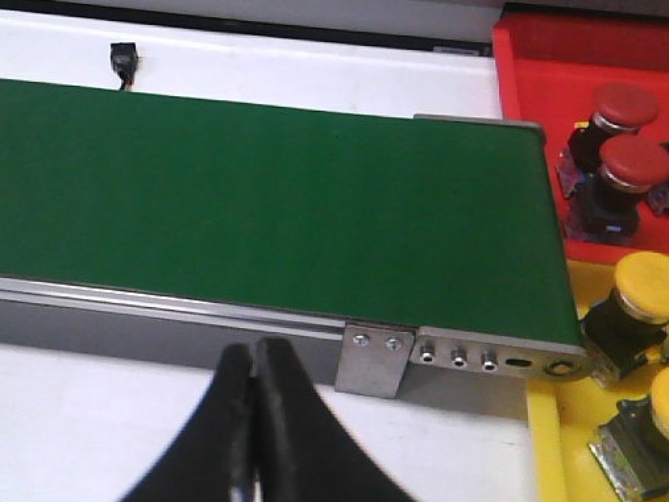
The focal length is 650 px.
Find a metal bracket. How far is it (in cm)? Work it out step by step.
Pixel: (375, 352)
Edges: (340, 355), (406, 364)
Apparent size = sqrt((406 - 340)**2 + (364 - 355)**2) = 67 px
Physical size ~ 3.3 cm
Distance = focal length * physical size / apparent size = 650 * 3.3 / 67 = 32.0 cm
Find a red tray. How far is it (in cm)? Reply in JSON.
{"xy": [553, 58], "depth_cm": 53.9}
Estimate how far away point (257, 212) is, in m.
0.353
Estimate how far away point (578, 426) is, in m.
0.345
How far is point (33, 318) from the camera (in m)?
0.350
